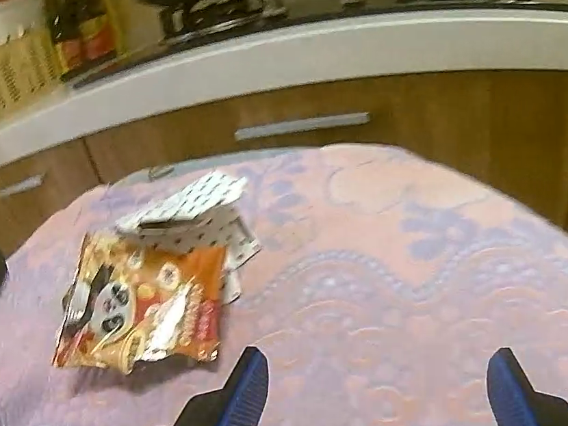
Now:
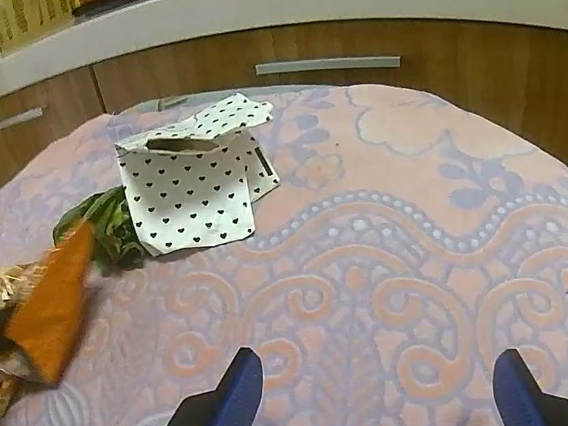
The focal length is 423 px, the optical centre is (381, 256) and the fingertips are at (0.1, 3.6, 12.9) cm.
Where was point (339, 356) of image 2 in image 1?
[315, 399]
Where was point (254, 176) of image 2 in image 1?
[236, 244]
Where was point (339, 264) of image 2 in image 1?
[312, 318]
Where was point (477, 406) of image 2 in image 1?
out of view
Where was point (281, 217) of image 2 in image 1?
[263, 279]
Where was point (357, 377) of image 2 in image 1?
[330, 416]
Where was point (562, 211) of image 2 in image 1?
[514, 252]
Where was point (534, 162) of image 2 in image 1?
[489, 207]
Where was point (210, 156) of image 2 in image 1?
[197, 229]
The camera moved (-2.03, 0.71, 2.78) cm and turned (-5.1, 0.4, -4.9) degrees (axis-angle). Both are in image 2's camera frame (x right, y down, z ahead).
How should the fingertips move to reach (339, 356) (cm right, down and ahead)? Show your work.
In image 1: (315, 399)
Lens distortion: too large to triangulate
Estimated depth: about 16.2 cm
Right of the camera = (x - centre x) * depth / focal length = (339 - 381) * 16.2 / 423 = -1.6 cm
Down from the camera = (y - centre y) * depth / focal length = (356 - 256) * 16.2 / 423 = 3.8 cm
Offset = (right, down, depth) - fingertips = (-1.6, 3.8, 16.2) - (0.1, 3.6, 12.9) = (-1.7, 0.2, 3.3) cm
Between the fingers? no
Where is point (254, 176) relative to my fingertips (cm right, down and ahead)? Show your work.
In image 1: (236, 244)
Lens distortion: small
Without the rotation = (236, 244) rotated by (5.1, -0.4, 4.9) degrees = (235, 193)
Shift in x = 235 - 254 = -19 px
Pixels from centre = 235 - 381 = -146 px
Depth = (focal length * move right - pixels from centre * move ahead) / shift = (423 * (-2.03) - (-146) * 2.78) / (-19) = (-858.69 - (-405.88)) / (-19) = -452.81 / (-19) = 23.8 cm
Right of the camera: about -7.5 cm
Down from the camera: about -4.7 cm
Offset = (right, down, depth) - fingertips = (-7.5, -4.7, 23.8) - (0.1, 3.6, 12.9) = (-7.6, -8.3, 10.9) cm
Between the fingers? no
